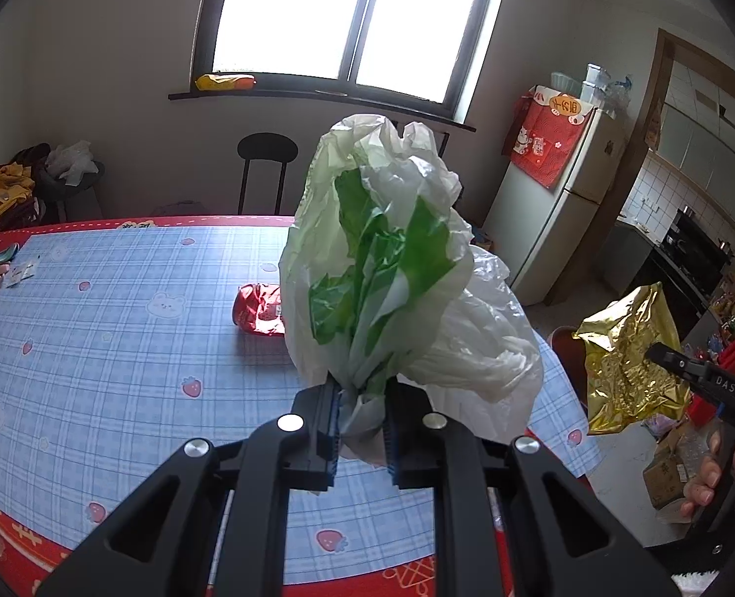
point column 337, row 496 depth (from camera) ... 267 mm
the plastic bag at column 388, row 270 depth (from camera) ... 83 mm
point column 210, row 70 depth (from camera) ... 906 mm
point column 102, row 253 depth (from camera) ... 419 mm
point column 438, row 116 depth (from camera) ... 1395 mm
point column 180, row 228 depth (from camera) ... 530 mm
